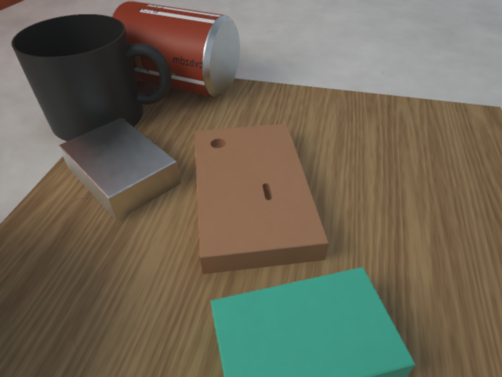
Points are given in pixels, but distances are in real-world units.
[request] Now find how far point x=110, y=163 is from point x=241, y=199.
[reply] 9.8 cm
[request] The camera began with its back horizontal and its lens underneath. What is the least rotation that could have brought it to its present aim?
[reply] 46 degrees
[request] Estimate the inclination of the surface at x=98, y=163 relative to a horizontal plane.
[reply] 0 degrees
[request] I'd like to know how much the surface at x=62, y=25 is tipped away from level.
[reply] 90 degrees
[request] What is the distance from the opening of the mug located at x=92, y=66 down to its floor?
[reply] 7.3 cm
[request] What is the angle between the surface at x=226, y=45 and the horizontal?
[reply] 90 degrees
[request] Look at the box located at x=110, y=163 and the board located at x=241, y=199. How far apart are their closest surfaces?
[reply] 1.3 cm
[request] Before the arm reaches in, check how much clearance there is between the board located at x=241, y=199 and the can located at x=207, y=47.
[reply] 5.6 cm
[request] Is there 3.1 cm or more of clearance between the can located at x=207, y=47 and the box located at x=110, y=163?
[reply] yes
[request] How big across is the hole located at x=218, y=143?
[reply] 1.2 cm
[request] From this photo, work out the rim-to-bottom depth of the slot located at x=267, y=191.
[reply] 0.6 cm
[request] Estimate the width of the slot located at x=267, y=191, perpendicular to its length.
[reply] 0.5 cm
